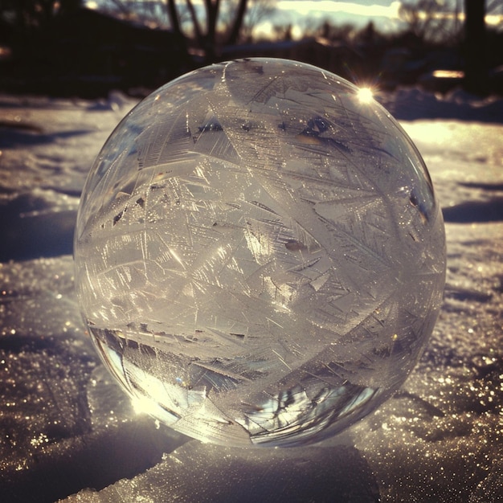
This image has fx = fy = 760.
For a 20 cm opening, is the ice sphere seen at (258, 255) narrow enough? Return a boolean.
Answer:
true
